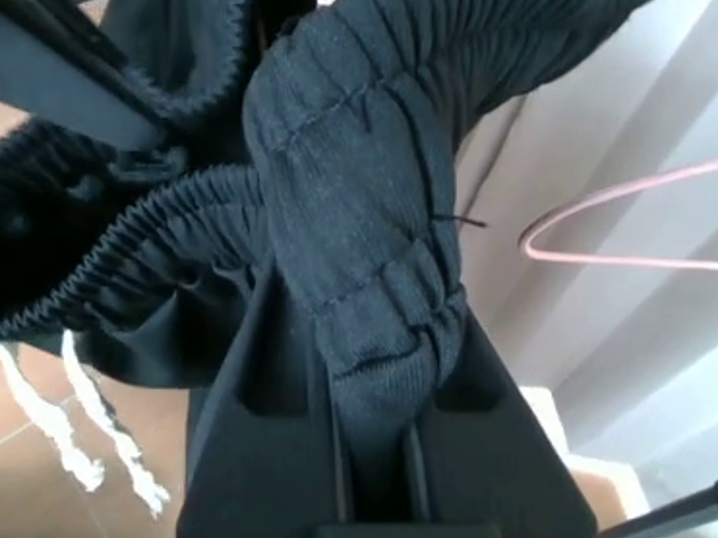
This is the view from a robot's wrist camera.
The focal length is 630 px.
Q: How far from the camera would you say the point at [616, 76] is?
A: 33.5 in.
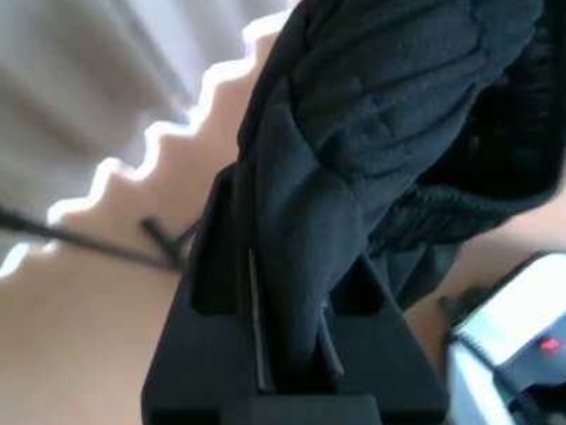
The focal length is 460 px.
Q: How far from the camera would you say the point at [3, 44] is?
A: 29.5 in.
